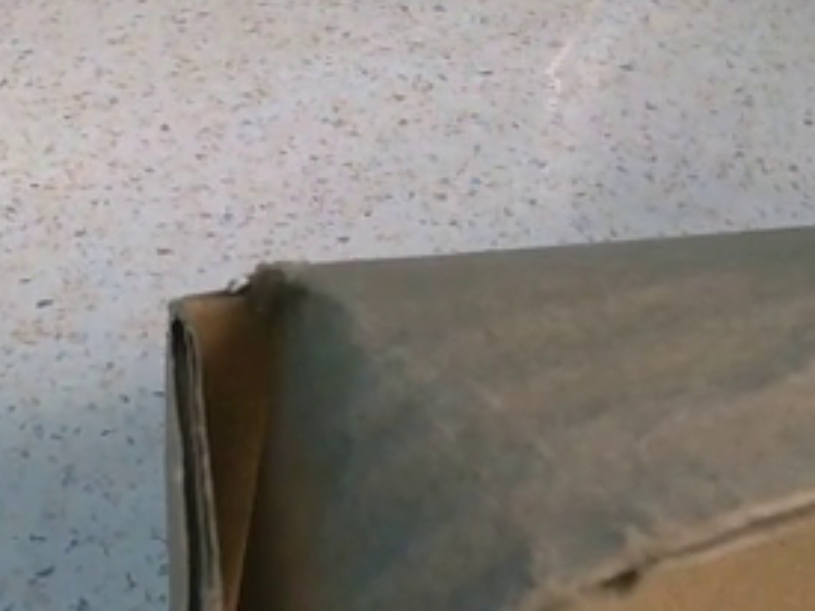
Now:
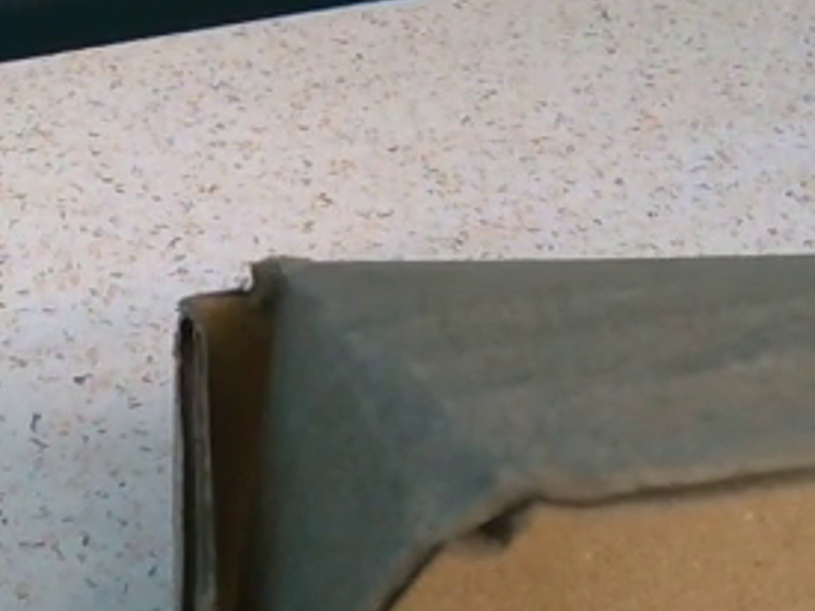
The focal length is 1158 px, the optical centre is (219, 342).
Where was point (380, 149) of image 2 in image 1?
out of view
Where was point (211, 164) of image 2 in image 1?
out of view
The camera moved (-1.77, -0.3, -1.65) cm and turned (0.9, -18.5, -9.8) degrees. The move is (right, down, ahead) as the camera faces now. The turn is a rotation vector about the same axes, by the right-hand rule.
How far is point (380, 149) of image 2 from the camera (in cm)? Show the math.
In image 1: out of view, so can't triangulate
Estimated depth ≈ 38.5 cm
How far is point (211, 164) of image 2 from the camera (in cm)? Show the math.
In image 1: out of view, so can't triangulate
Estimated depth ≈ 37.9 cm
